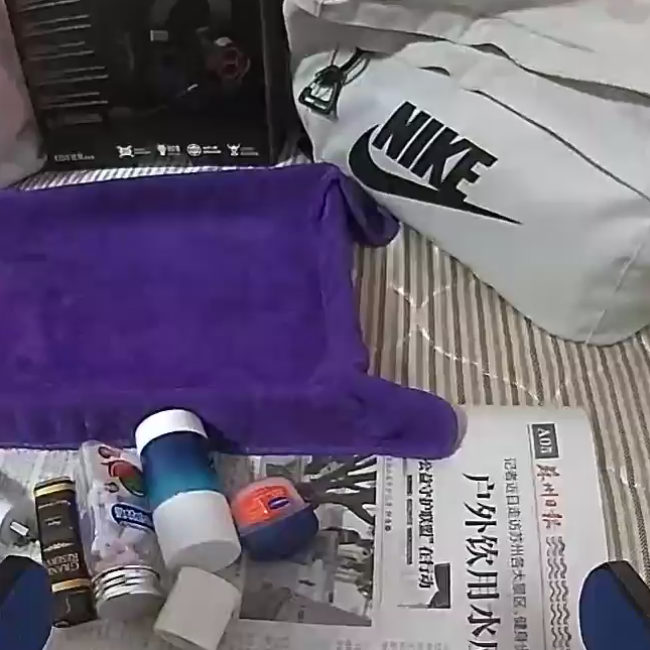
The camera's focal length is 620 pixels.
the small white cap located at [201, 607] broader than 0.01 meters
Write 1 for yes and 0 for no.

1

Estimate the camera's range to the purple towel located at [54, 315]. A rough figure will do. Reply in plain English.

Relative to the camera, the purple towel located at [54, 315] sits at a depth of 38 centimeters.

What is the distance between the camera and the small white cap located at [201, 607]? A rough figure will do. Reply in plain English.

The small white cap located at [201, 607] sits 24 centimeters from the camera.

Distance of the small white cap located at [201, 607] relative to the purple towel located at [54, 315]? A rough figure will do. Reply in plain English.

The distance of the purple towel located at [54, 315] from the small white cap located at [201, 607] is about 23 centimeters.

